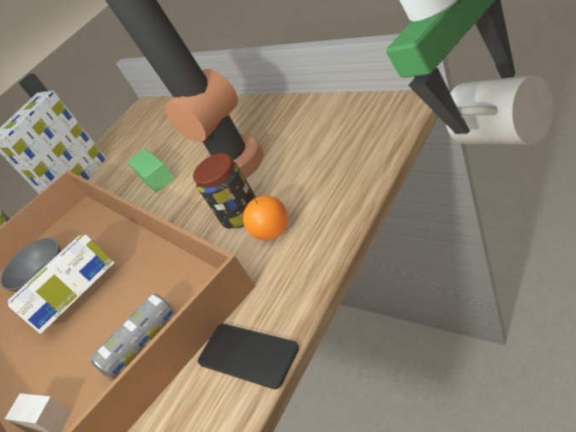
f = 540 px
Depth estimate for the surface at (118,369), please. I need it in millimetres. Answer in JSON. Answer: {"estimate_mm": 774}
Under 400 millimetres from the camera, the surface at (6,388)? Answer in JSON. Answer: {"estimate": false}
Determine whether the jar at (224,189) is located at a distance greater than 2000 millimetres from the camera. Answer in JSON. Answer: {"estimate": false}
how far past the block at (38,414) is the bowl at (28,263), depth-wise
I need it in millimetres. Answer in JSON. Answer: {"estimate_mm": 341}
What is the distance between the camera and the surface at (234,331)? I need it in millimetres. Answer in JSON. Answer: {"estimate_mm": 772}
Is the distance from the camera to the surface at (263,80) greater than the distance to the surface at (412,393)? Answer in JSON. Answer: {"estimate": false}
